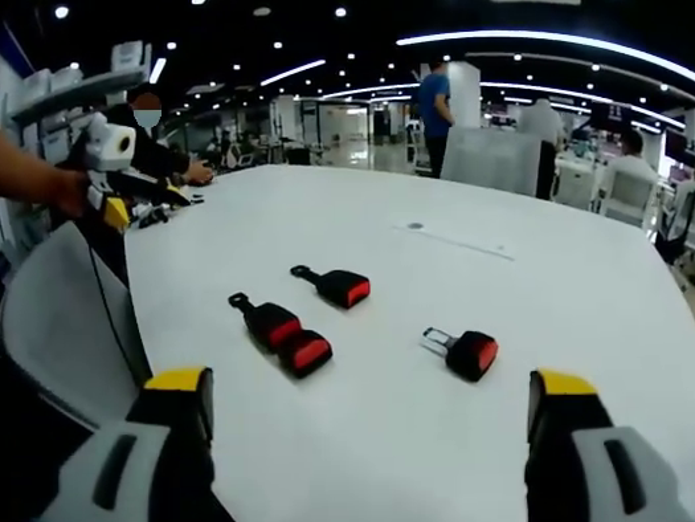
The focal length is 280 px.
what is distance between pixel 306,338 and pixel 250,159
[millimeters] about 5950mm
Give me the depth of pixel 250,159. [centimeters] about 543.3cm
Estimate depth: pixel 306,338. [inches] about 11.5in
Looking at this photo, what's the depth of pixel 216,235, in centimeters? about 66.9cm
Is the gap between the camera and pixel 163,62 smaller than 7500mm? yes
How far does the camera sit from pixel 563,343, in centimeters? about 27.4cm
